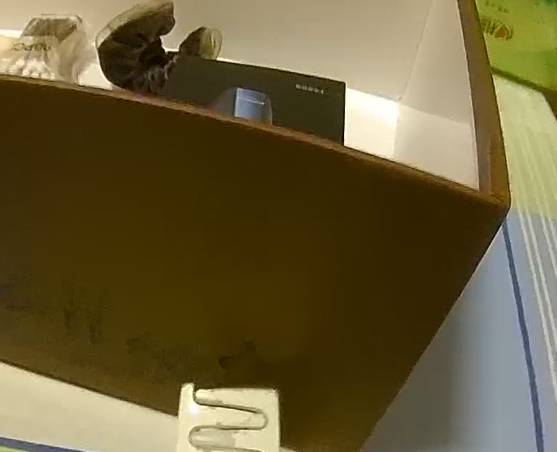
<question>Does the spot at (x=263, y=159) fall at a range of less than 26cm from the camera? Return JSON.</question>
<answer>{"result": true}</answer>
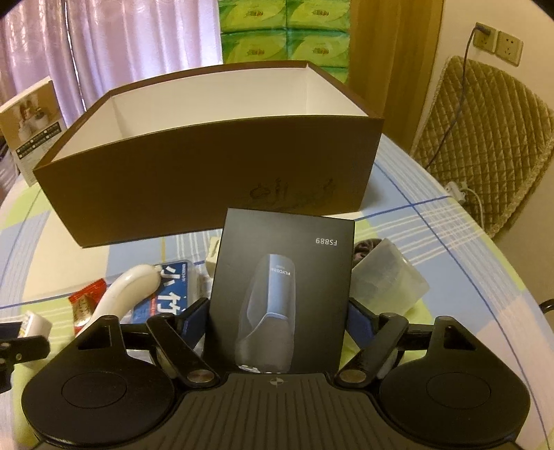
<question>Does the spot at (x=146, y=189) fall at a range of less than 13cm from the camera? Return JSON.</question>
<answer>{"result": false}</answer>
